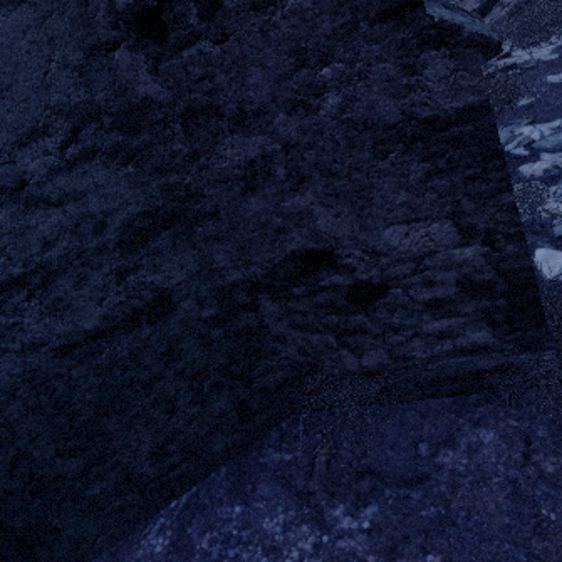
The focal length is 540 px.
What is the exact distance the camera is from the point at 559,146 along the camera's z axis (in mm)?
5613

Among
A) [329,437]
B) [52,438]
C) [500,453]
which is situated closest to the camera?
[52,438]

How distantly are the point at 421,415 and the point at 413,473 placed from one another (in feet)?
1.39

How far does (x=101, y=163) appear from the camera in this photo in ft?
9.10

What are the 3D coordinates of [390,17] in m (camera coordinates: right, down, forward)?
(0.49, -1.22, 2.42)

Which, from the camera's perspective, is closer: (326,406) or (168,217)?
(168,217)

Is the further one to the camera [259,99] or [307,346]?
[307,346]

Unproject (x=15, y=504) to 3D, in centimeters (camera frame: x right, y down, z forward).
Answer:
(-161, 133, 324)

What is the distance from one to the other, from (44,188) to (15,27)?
2.67ft

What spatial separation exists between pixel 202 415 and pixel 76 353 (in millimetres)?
1017

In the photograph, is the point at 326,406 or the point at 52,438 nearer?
the point at 52,438

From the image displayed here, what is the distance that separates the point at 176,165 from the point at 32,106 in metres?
0.83

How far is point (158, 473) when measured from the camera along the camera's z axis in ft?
12.2

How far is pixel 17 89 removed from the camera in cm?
243

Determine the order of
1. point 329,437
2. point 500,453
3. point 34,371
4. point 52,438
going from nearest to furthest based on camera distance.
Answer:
point 34,371 → point 52,438 → point 500,453 → point 329,437

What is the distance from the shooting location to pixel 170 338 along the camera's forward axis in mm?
3381

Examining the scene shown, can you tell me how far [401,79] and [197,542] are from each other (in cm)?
299

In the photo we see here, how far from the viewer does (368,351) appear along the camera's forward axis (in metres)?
3.66

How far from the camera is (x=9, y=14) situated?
90.2 inches

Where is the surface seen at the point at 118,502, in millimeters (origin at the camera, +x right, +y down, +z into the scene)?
(-1089, 1428, 3621)

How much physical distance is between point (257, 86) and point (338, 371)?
202cm

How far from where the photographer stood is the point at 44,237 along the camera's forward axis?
276 cm

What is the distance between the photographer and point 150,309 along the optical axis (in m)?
3.24
